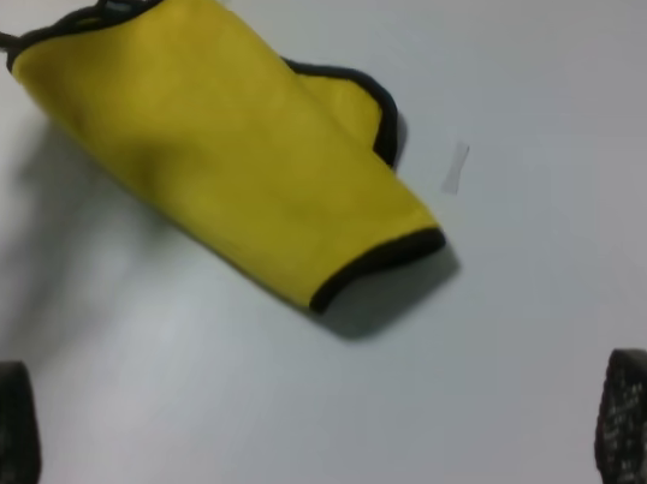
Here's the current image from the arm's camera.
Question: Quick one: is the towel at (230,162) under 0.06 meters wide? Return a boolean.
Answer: False

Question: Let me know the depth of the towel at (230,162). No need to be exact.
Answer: 45 centimeters

